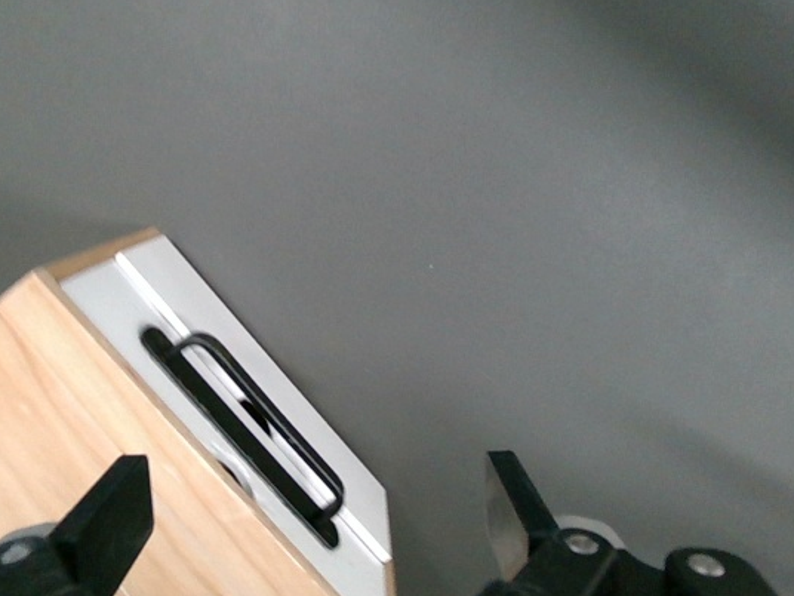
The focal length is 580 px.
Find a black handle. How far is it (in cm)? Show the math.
Pixel: (168, 355)
Endpoints: (233, 444), (275, 406)
Span in pixels = sqrt((275 - 233)**2 + (444 - 406)**2) = 57 px
Physical span ~ 3.9 cm
Distance = focal length * physical span / span in pixels = 580 * 3.9 / 57 = 39.7 cm
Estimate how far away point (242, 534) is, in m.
0.352
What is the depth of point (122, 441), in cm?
34.0
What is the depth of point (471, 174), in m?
0.517
